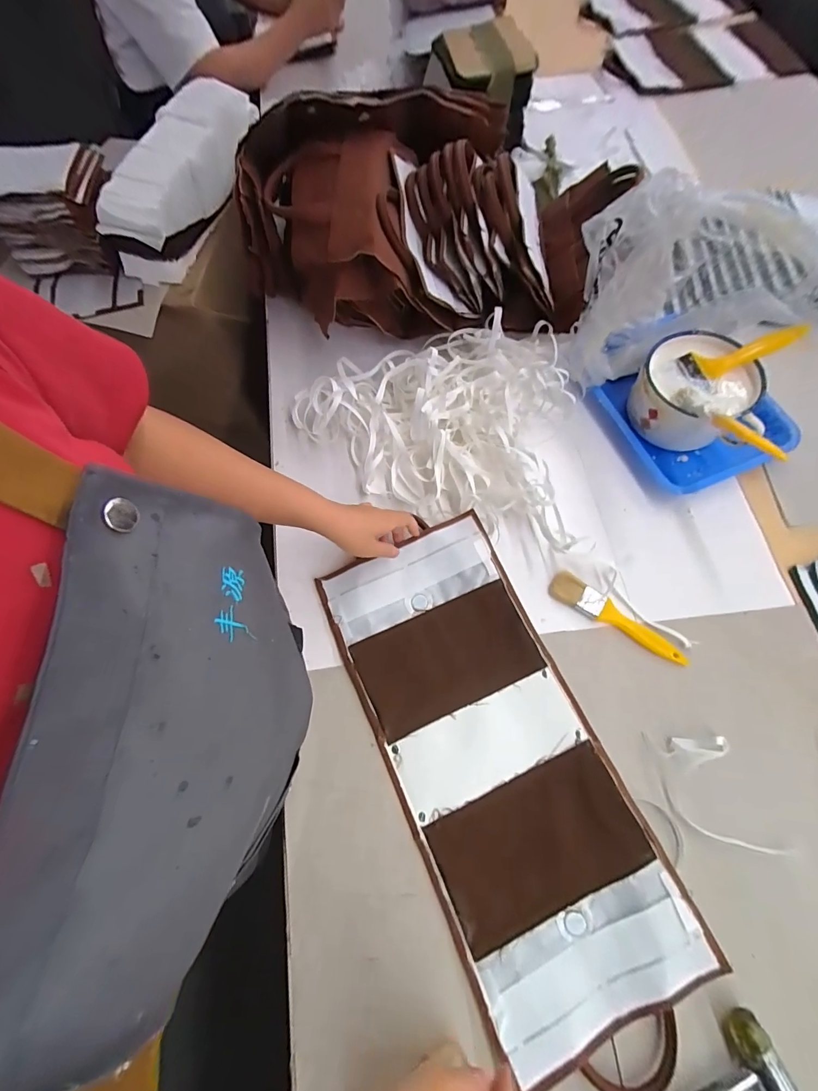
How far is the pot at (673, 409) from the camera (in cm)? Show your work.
Opposite edges: (630, 392), (765, 392)
Real size across the view ≈ 18.9 cm
Apparent size = 765 - 630 = 135 px
Focal length ≈ 420 px
Distance = focal length × real size / apparent size = 420 × 18.9 / 135 = 58.8 cm
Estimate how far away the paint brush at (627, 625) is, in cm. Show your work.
Opposite edges: (550, 582), (686, 657)
Real size across the view ≈ 19.6 cm
Apparent size = √((686 - 550)² + (657 - 582)²) = 155 px
Distance = focal length × real size / apparent size = 420 × 19.6 / 155 = 53.1 cm
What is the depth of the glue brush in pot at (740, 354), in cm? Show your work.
Opposite edges: (679, 365), (807, 331)
Real size across the view ≈ 17.6 cm
Apparent size = √((807 - 679)² + (365 - 331)²) = 132 px
Distance = focal length × real size / apparent size = 420 × 17.6 / 132 = 56.0 cm
